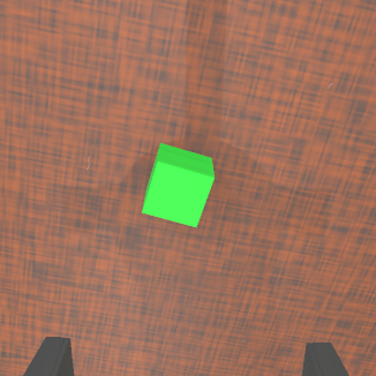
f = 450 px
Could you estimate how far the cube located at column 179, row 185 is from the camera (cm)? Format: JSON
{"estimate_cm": 30.6}

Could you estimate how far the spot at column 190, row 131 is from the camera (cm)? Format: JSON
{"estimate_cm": 33.2}

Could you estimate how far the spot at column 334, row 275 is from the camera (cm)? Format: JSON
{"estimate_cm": 38.4}

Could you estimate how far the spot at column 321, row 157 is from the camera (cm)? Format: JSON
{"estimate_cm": 34.1}

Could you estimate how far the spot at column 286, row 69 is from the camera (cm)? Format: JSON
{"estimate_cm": 31.5}

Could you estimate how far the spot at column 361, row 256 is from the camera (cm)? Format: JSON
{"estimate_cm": 37.7}

